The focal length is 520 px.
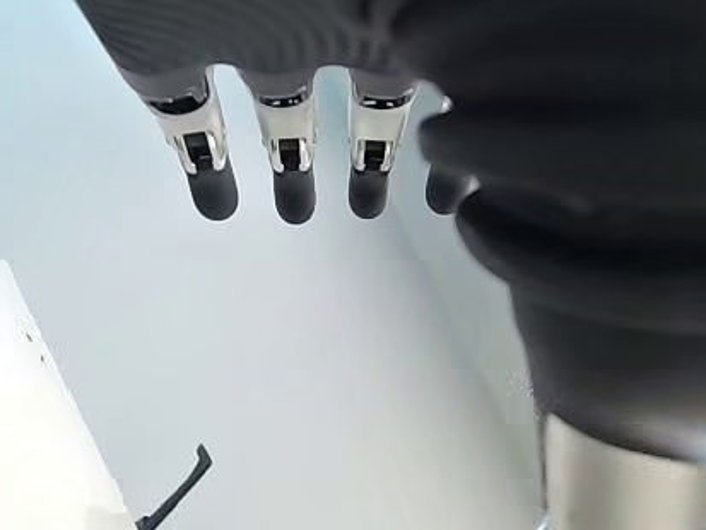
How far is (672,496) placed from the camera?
0.065 metres

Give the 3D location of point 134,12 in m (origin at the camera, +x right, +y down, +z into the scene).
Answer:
(-0.031, -0.036, 0.074)

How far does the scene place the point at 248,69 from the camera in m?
0.088

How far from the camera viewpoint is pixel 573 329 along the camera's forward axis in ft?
0.199

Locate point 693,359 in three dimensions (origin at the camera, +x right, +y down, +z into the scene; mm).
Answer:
(37, 10, 56)

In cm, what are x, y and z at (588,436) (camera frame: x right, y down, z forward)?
(3.0, 2.2, 6.7)

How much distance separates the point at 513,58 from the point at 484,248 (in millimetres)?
24

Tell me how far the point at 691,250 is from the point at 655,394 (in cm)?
1.8

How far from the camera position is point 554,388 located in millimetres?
68

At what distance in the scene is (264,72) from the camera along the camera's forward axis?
0.090 metres

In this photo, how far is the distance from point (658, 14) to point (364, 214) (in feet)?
0.488

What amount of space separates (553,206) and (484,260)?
0.55 inches

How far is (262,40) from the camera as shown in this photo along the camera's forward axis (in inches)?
3.11

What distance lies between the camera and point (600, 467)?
0.222 feet

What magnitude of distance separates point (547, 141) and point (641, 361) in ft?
0.089

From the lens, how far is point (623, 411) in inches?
2.46

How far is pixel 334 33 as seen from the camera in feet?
0.252

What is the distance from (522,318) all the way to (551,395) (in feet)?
0.037
